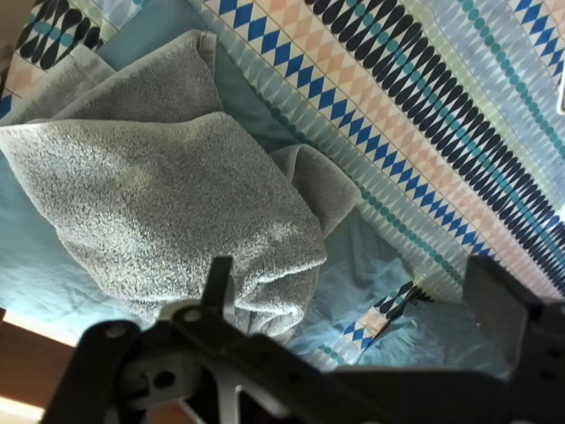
[request] How far from the spot at (316, 260) is the spot at (54, 271)? [metres] Number only.
[reply] 0.319
[request] Tell me how far it is between the spot at (415, 203) and the spot at (559, 376). [metres] Number only.
[reply] 0.750
[request] How far does the spot at (200, 240) lie from the point of view of this shot? [metres] Number only.
[reply] 0.463
